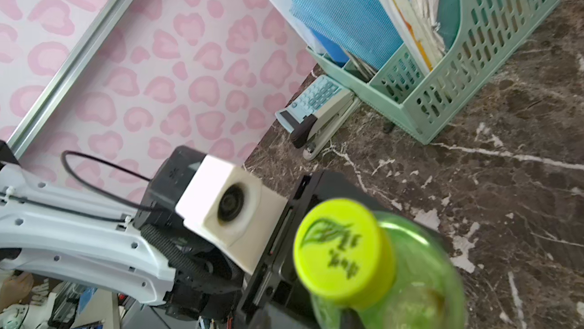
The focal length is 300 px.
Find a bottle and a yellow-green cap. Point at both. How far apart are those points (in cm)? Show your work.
Bottle: at (373, 265), depth ≈ 8.8 cm
Yellow-green cap: at (342, 250), depth ≈ 9.3 cm
Offset across the image ≈ 0.9 cm
Depth offset = 9.3 - 8.8 = 0.5 cm
Total distance = √(offset across the image² + depth offset²) = √(0.9² + 0.5²) = 1.0 cm
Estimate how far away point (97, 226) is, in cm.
30.9
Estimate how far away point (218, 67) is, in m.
0.714
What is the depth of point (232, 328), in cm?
51.5
